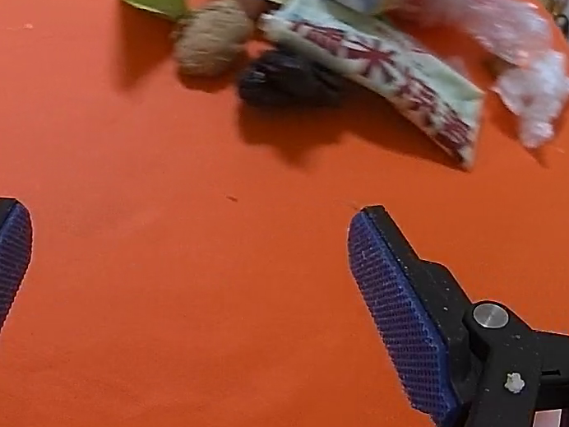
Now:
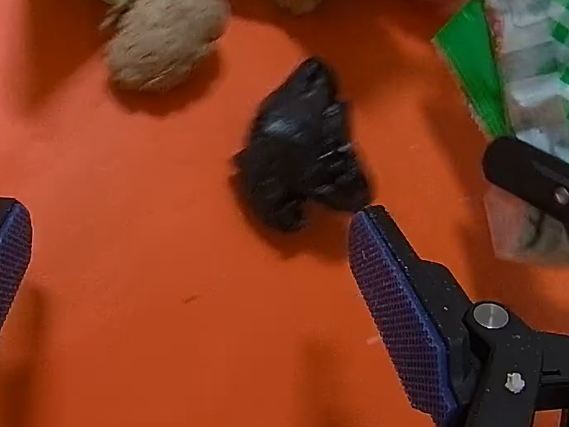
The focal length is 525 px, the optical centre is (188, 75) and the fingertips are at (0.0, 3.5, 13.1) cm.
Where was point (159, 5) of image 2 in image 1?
[207, 19]
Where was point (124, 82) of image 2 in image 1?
[186, 69]
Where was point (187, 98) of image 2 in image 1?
[228, 79]
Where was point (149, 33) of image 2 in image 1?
[201, 36]
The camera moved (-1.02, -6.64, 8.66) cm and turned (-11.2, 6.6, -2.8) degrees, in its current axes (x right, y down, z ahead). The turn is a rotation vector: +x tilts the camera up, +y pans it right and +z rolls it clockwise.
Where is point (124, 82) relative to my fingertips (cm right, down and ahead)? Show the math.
Match in image 1: (186, 69)
Lens distortion: small
With the camera's turn undone = (186, 69) rotated by (11.2, -6.6, 2.8) degrees = (127, -37)
Disparity in y = -37 - 82 = -119 px
Pixels from centre = -37 - 75 = -112 px
Depth = (focal length * move down - pixels from centre * move ahead) / disparity = (525 * (-6.64) - (-112) * 8.66) / (-119) = (-3486 - (-969.92)) / (-119) = -2516.08 / (-119) = 21.1 cm
Right of the camera = (x - centre x) * depth / focal length = (124 - 188) * 21.1 / 525 = -2.6 cm
Down from the camera = (y - centre y) * depth / focal length = (82 - 75) * 21.1 / 525 = 0.3 cm
Offset = (right, down, depth) - fingertips = (-2.6, 0.3, 21.1) - (0.0, 3.5, 13.1) = (-2.6, -3.2, 8.0) cm
Would the fingertips close on that exact spot? no
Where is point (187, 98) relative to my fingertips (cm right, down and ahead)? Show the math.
Match in image 1: (228, 79)
Lens distortion: small
With the camera's turn undone = (228, 79) rotated by (11.2, -6.6, 2.8) degrees = (170, -24)
Disparity in y = -24 - 98 = -122 px
Pixels from centre = -24 - 75 = -99 px
Depth = (focal length * move down - pixels from centre * move ahead) / disparity = (525 * (-6.64) - (-99) * 8.66) / (-122) = (-3486 - (-857.34)) / (-122) = -2628.66 / (-122) = 21.5 cm
Right of the camera = (x - centre x) * depth / focal length = (187 - 188) * 21.5 / 525 = 0.0 cm
Down from the camera = (y - centre y) * depth / focal length = (98 - 75) * 21.5 / 525 = 0.9 cm
Offset = (right, down, depth) - fingertips = (0.0, 0.9, 21.5) - (0.0, 3.5, 13.1) = (0.0, -2.6, 8.4) cm
Would the fingertips close on that exact spot? no
